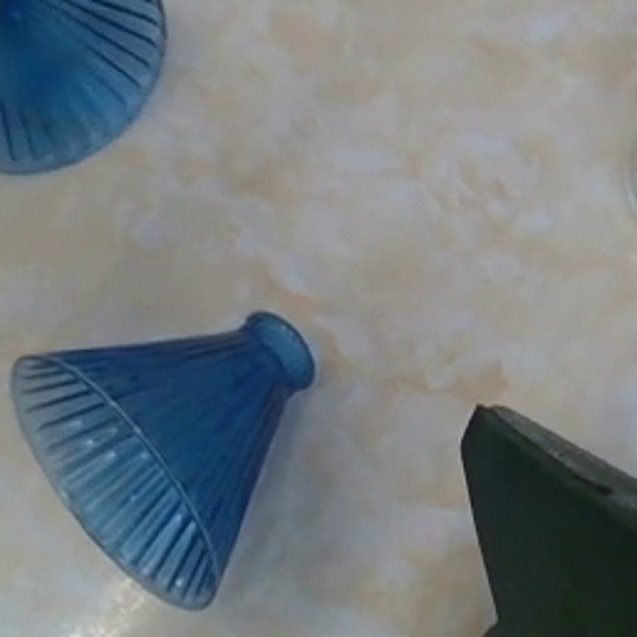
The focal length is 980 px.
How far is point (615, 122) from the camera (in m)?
0.366
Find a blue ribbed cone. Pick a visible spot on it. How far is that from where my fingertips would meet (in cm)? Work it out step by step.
Where the fingertips would meet: pixel (176, 430), depth ~ 14.9 cm
Blue ribbed cone: pixel (147, 437), depth ~ 26.7 cm
Ahead = object depth - fingertip depth = 26.7 - 14.9 = 11.8 cm
Right of the fingertips ~ -1.1 cm
Down from the fingertips ~ 1.8 cm
Total distance = sqrt(ahead**2 + right**2 + down**2) = sqrt(11.8**2 + (-1.1)**2 + 1.8**2) = 12.0 cm
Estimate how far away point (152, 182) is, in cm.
37.8
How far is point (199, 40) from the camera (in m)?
0.394
